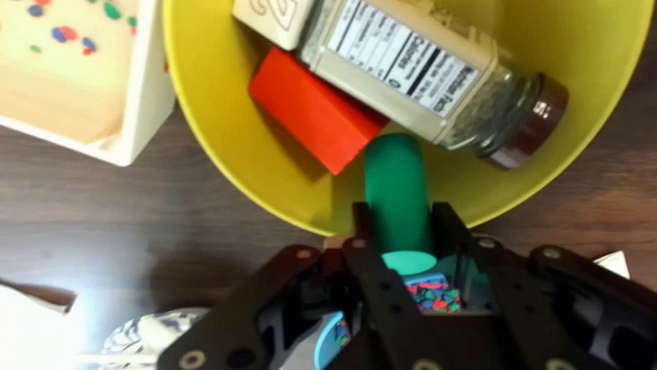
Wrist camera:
Checking the plain green cylinder against the seasoning jar, the one with less depth is the seasoning jar.
The width across the plain green cylinder works out to 2.5 cm.
The object referred to as the plain green cylinder is roughly 6.6 cm long.
The Euclidean distance from the yellow bowl located at (284, 185) to the seasoning jar located at (400, 53) measures 7.9 cm.
